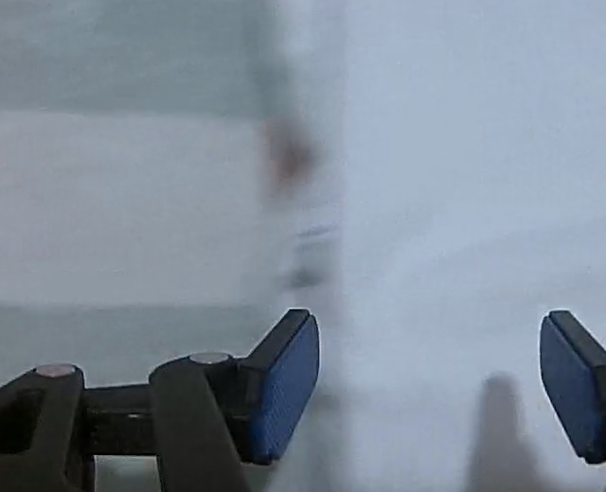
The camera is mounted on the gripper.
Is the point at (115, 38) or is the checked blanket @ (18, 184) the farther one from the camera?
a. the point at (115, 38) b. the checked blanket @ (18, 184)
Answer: a
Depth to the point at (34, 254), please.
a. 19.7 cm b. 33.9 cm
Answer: a
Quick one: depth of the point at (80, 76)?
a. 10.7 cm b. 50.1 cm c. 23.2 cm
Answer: c
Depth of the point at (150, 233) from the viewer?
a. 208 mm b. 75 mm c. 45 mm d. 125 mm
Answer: a
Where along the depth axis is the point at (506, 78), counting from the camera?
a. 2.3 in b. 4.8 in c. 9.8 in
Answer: c
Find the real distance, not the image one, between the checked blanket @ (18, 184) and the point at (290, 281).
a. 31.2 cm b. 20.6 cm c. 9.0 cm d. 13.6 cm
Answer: c
